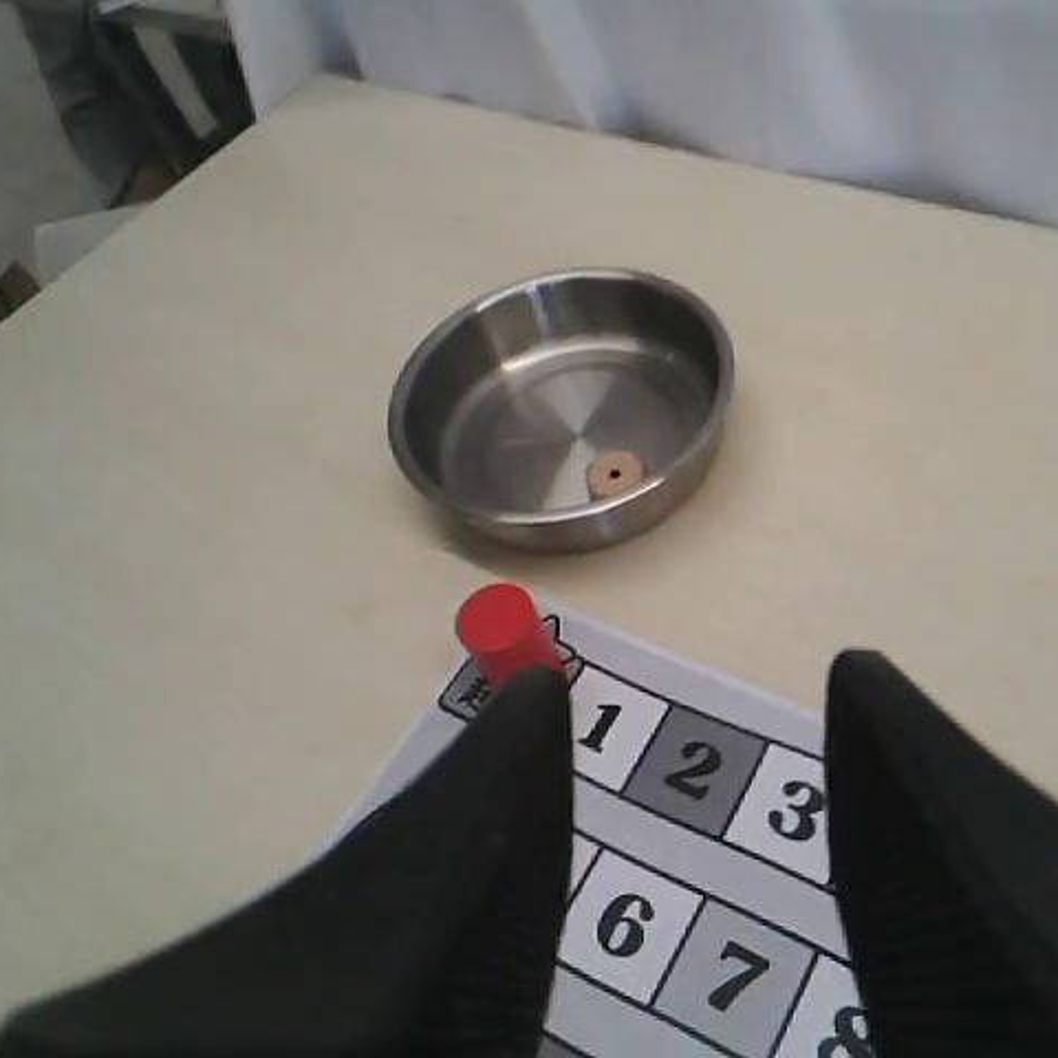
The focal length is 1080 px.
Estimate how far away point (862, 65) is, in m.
0.630
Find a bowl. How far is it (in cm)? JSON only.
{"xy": [556, 417], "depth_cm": 59.4}
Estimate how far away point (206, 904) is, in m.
0.452
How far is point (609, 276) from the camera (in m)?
0.597
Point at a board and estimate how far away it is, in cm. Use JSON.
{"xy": [704, 935], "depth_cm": 41.1}
